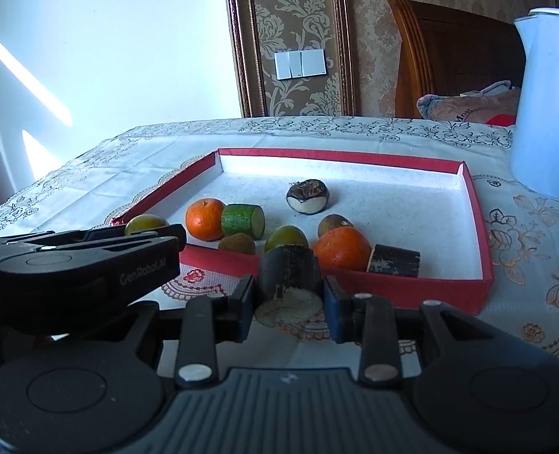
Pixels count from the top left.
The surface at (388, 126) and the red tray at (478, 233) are 15.4 in apart.
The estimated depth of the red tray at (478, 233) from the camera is 8.5 in.
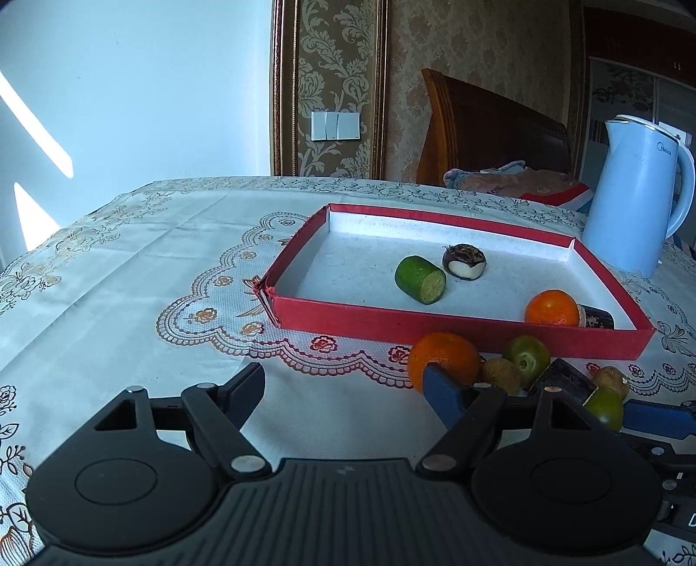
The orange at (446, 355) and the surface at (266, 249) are 9.4 in apart.
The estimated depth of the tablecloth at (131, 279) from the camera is 11.1 in.
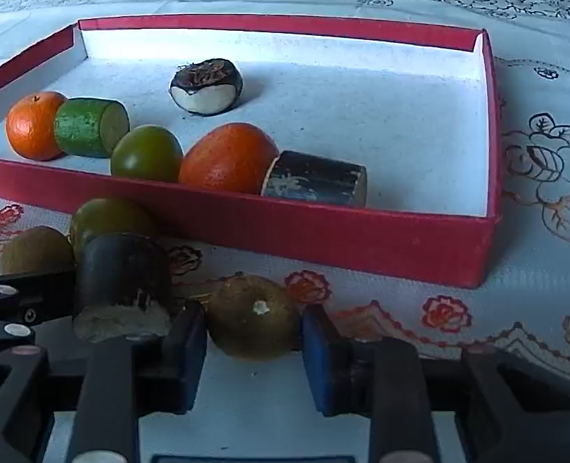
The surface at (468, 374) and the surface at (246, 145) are 5.6 in apart.
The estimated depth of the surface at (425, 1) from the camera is 18.3 in.
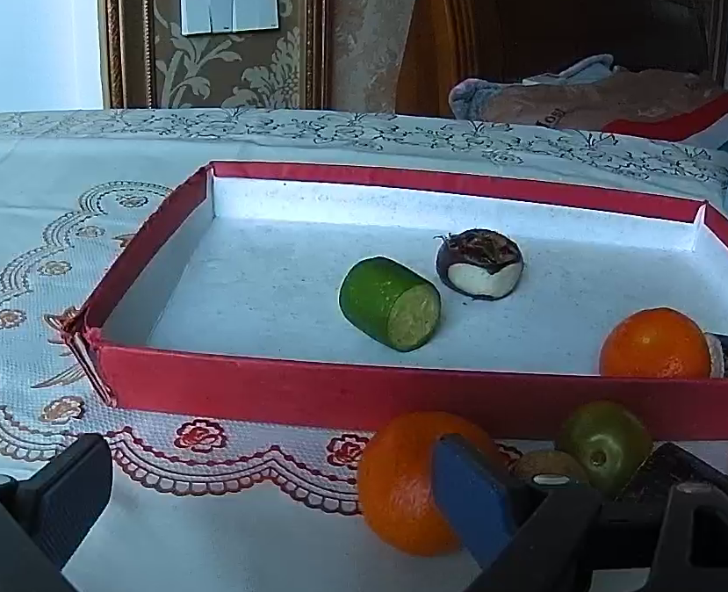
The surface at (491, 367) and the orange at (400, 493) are 4.4 in apart.
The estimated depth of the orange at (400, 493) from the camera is 6.7 in.
